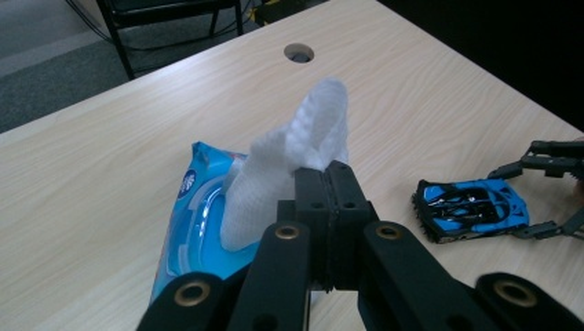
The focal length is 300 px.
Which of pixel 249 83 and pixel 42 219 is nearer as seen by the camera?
pixel 42 219

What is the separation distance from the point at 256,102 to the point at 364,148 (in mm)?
157

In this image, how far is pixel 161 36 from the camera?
136.4 centimetres

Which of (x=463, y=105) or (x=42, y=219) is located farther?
(x=463, y=105)

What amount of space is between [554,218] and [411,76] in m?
0.275

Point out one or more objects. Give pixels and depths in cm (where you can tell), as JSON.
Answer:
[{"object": "wipe", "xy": [289, 162]}, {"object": "wipes pack", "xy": [192, 228], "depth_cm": 22.1}]

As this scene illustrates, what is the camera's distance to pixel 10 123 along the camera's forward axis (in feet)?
3.431

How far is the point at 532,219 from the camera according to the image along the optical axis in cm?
36.7

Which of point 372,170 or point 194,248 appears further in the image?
point 372,170

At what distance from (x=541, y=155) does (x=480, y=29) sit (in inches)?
16.79

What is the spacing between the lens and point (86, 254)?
0.917 ft

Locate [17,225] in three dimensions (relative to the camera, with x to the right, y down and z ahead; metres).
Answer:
(-0.265, 0.057, 0.285)

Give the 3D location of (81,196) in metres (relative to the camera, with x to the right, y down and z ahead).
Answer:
(-0.219, 0.032, 0.308)

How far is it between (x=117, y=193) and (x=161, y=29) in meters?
1.335

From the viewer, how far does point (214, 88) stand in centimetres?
41.3

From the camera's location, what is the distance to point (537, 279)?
32.6 centimetres

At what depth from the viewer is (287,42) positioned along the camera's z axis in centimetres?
48.9

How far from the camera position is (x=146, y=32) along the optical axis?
1368 mm
